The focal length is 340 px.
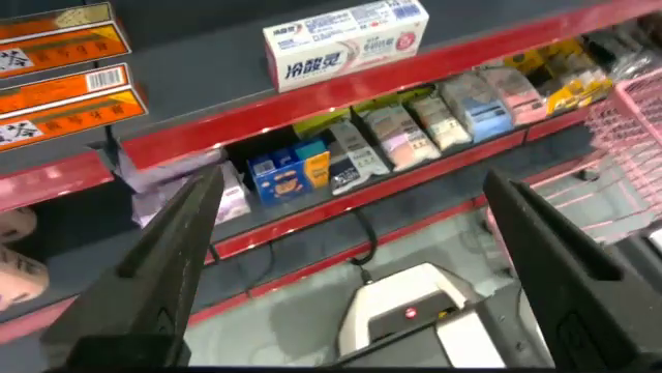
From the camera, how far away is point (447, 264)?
1272 millimetres

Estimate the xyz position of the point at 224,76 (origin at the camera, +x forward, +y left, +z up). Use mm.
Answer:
(406, 129, 141)

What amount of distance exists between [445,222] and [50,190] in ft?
4.007

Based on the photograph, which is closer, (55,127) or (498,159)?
(55,127)

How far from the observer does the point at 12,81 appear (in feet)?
1.302

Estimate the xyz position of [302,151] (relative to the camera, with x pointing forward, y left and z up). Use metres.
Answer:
(0.686, 0.058, 0.082)

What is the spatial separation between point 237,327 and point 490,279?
0.948 meters

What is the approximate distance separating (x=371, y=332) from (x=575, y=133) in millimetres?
1185

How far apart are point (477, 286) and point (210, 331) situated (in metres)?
0.978

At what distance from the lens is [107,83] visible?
0.343 m

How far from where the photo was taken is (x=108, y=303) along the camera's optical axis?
2.73 inches

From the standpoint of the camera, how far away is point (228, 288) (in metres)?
1.106

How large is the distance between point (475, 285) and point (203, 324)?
0.993 meters

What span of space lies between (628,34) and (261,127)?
128.0cm

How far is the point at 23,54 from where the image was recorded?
383 millimetres

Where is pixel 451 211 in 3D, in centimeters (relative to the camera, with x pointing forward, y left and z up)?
(126.8, -45.5, -7.6)

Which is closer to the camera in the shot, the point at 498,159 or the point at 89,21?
the point at 89,21

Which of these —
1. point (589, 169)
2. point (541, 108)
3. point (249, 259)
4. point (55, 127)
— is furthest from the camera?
point (589, 169)

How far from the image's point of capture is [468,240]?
1305mm

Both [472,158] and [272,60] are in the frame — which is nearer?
[272,60]

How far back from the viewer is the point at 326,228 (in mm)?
1195

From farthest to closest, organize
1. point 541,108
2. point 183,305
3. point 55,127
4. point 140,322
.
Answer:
point 541,108 → point 55,127 → point 183,305 → point 140,322

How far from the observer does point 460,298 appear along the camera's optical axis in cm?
100.4
